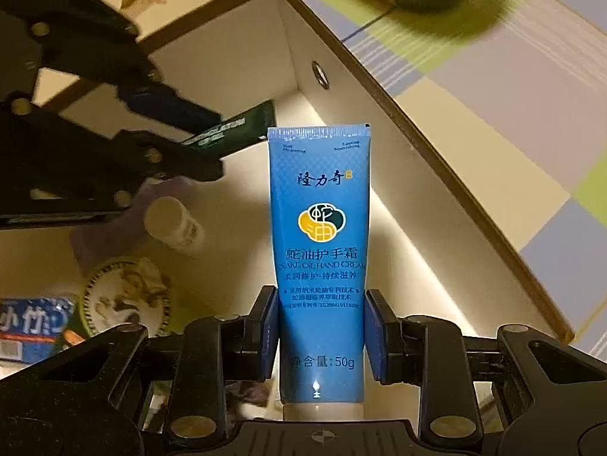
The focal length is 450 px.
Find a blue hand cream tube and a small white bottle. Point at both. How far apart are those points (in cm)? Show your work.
Blue hand cream tube: pixel (320, 233), depth ≈ 15.0 cm
Small white bottle: pixel (176, 221), depth ≈ 25.7 cm
Offset in the image plane ≈ 8.7 cm
Depth offset = 25.7 - 15.0 = 10.7 cm
Distance = sqrt(offset in the image plane^2 + depth offset^2) = sqrt(8.7^2 + 10.7^2) = 13.8 cm
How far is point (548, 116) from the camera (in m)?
0.304
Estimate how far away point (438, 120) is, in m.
0.313
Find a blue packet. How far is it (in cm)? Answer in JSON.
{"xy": [33, 326], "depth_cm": 25.0}
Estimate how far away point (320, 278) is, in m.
0.143
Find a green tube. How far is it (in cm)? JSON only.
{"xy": [229, 133], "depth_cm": 21.5}
